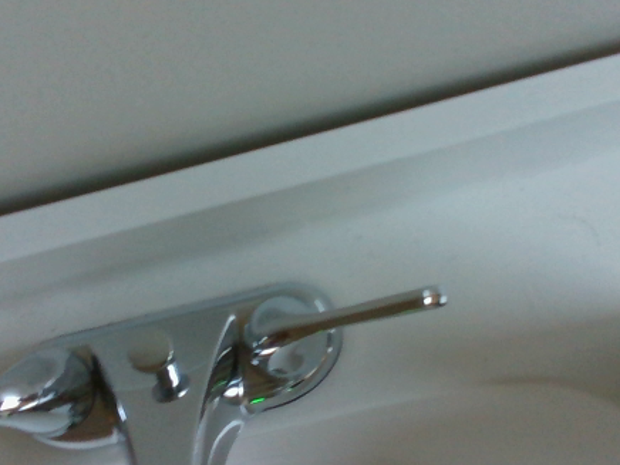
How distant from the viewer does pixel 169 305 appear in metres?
0.397

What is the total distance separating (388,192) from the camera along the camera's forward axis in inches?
15.59

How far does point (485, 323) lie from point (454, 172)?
0.230 feet

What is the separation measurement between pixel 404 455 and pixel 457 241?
0.100 meters

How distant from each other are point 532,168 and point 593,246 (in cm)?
4.5

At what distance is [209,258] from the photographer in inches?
15.85

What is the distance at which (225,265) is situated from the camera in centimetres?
40.2

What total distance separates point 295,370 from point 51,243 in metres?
0.119

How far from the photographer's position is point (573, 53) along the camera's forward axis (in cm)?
39.3

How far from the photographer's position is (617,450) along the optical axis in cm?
37.9

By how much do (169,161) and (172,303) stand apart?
0.217ft

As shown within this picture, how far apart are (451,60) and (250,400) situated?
0.175 meters

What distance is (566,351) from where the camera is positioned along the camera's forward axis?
390mm

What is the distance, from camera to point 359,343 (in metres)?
0.395

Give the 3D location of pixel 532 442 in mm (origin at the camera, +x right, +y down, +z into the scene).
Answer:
(99, 94, 385)

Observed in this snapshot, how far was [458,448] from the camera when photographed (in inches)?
15.13

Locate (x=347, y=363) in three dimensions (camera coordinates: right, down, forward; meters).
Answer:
(0.017, 0.060, 0.392)

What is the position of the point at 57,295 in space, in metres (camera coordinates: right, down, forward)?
(-0.116, 0.029, 0.397)
